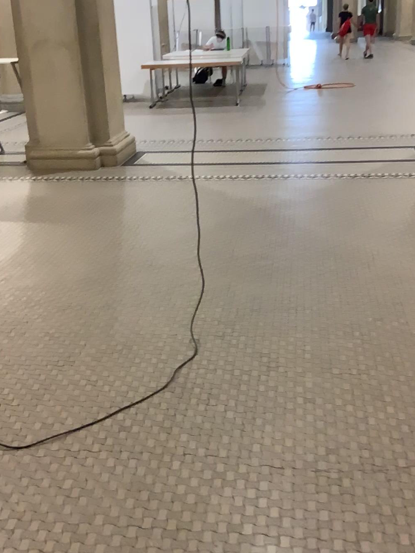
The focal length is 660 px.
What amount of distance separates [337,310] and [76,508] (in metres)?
1.76

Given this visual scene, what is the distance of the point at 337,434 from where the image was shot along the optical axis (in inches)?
98.0

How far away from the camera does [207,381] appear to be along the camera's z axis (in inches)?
113

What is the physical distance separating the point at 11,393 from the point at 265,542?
4.35 feet

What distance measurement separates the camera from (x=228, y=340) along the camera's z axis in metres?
3.19

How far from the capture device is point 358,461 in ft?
7.67

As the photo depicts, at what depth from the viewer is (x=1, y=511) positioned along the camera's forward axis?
7.21ft

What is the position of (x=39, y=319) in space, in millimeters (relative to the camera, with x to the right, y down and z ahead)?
(-881, 222, 3509)

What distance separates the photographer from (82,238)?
15.3ft

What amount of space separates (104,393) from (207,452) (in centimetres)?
60

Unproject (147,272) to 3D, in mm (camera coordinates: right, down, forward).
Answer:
(-360, -24, 4022)

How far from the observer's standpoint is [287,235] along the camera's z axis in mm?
4555

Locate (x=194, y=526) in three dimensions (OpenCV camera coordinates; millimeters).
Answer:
(-40, 769, 2094)

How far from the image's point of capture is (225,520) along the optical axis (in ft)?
6.92

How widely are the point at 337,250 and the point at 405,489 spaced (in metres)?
2.22

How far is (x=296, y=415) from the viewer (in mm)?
2610
